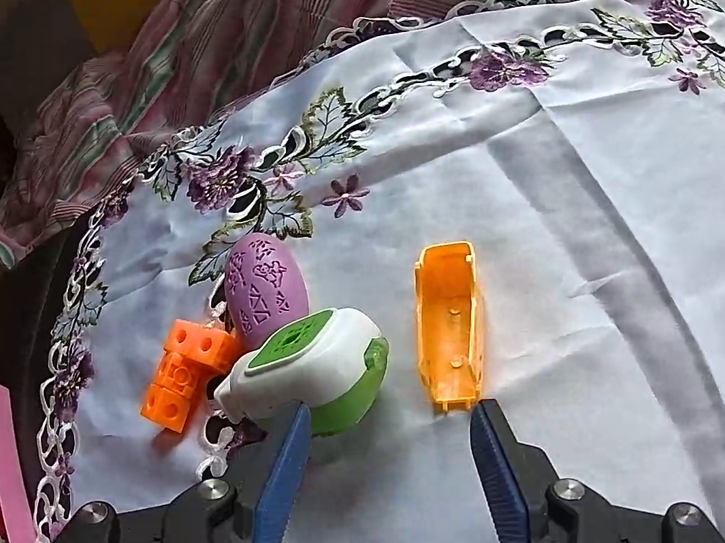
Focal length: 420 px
object width the orange open plastic shell ... 0.027 m
the purple patterned plastic egg z distance from camera ... 0.201 m
est. distance the orange open plastic shell at (x=448, y=328) to the white embroidered tablecloth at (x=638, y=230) ... 0.109 m
estimated 3D distance, the purple patterned plastic egg at (x=265, y=286) to the white-and-green rounded plastic gadget at (x=311, y=369) ... 0.076 m
